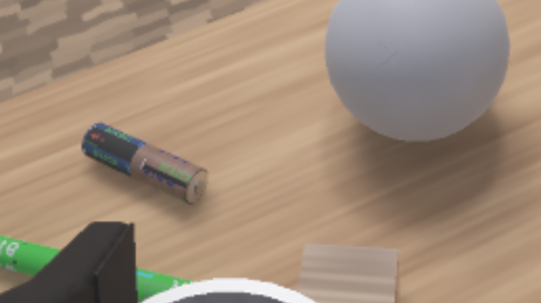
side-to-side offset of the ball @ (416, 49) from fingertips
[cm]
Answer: right 2.3
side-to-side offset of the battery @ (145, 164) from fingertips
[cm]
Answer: left 7.3
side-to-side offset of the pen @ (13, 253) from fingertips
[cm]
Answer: left 11.6
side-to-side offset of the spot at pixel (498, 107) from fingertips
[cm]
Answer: right 6.2
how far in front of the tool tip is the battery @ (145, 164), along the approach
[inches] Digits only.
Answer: 5.4
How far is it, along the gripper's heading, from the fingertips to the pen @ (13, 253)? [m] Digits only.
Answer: 0.119
